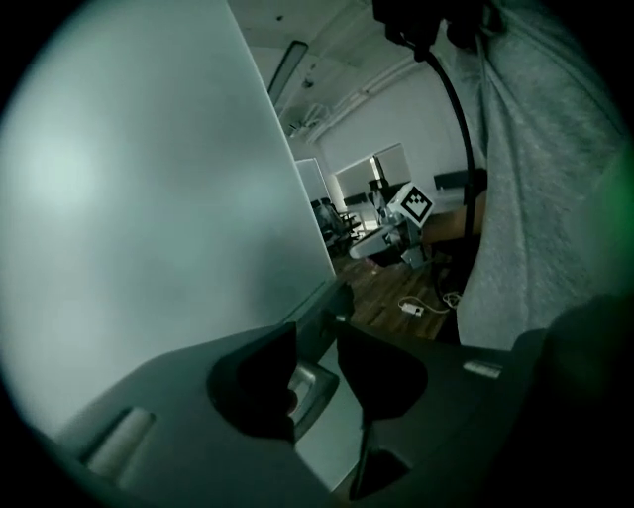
[INFO] estimated depth of the surface at (439, 314) (m): 1.02
[INFO] farther-by the surface at (326, 180) vs the surface at (384, 307) (m): 2.51
[INFO] farther target (the surface at (367, 227), the surface at (312, 188)): surface at (312, 188)
[INFO] distance camera to the surface at (369, 140) (m): 2.67
[INFO] the surface at (366, 195) distance to camera (m): 3.29
